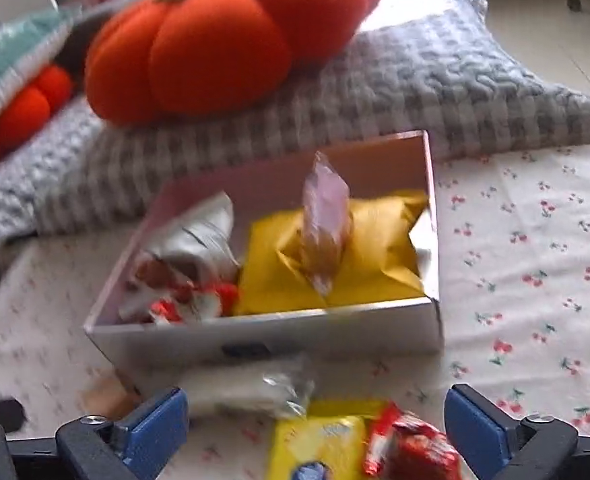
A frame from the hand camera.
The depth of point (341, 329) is 289 mm.
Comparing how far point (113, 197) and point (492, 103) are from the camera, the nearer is point (492, 103).
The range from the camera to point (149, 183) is 511 mm.
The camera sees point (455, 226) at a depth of 375 mm.
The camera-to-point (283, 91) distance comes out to 502 mm.
